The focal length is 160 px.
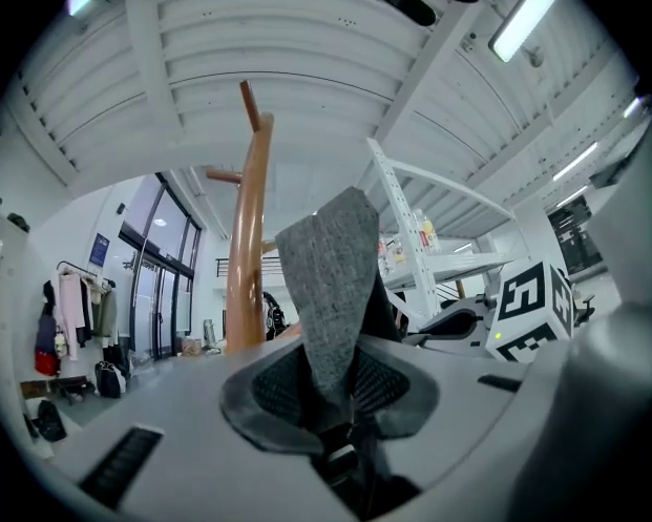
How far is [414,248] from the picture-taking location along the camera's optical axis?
0.42 metres

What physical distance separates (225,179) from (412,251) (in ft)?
1.56

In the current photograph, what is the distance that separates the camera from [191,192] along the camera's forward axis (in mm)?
3524

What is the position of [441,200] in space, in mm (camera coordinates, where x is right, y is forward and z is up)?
(722, 825, 379)

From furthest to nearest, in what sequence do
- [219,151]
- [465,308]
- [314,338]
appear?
[219,151]
[465,308]
[314,338]

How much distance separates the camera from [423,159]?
165.7 centimetres

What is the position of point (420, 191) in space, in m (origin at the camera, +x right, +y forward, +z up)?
(0.514, 0.746, 0.376)

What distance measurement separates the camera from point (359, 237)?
9.2cm

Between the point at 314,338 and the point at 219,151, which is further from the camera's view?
the point at 219,151

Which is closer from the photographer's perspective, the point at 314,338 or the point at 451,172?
the point at 314,338

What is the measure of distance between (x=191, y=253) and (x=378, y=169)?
20.060 feet

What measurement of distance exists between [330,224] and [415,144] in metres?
2.17

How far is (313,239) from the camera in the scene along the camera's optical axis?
93 millimetres

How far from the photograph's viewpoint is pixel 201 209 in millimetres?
4232

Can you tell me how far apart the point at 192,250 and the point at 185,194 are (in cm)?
200.5

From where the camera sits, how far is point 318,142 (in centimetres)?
138.2

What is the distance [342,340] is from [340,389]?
36 millimetres

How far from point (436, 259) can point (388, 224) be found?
0.71 m

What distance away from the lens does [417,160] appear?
1679mm

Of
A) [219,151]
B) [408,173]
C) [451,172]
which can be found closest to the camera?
[408,173]

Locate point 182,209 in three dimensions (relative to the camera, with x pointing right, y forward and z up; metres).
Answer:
(-4.371, 3.682, 1.563)

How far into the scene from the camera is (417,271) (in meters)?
0.41

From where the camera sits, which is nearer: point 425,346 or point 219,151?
point 425,346
